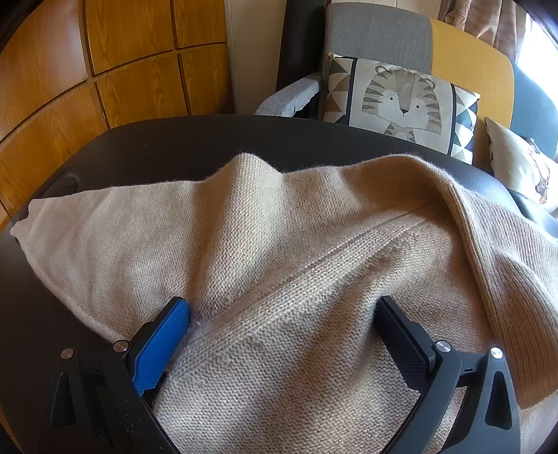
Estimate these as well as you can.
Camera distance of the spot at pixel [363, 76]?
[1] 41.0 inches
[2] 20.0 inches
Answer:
2
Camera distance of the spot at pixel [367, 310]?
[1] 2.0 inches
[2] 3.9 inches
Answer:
2
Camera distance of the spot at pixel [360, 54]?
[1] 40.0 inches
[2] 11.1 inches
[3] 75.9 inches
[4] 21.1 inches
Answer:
4
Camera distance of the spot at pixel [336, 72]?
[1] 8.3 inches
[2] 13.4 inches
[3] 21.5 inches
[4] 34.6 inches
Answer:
3
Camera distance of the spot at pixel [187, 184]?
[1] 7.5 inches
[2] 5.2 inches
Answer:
1
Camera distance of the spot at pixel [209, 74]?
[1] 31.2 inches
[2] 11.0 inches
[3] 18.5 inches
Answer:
1
